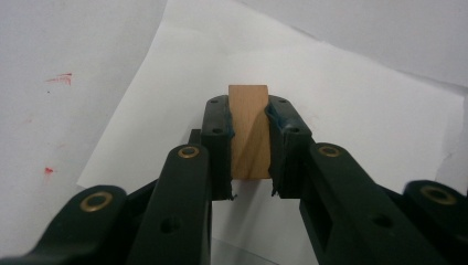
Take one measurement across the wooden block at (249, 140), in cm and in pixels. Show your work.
True size ≈ 3.7 cm
Edges: (248, 85), (250, 178)
Apparent size = sqrt((250 - 248)^2 + (178 - 85)^2) = 93 px
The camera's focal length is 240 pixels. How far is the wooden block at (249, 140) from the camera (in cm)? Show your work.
Depth = focal length * true size / apparent size = 240 * 3.7 / 93 = 9.5 cm
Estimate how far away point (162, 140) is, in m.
0.108
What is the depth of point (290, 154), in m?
0.080
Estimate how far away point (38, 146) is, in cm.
10.6
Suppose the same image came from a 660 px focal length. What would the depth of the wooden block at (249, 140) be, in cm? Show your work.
Depth = focal length * true size / apparent size = 660 * 3.7 / 93 = 26.3 cm
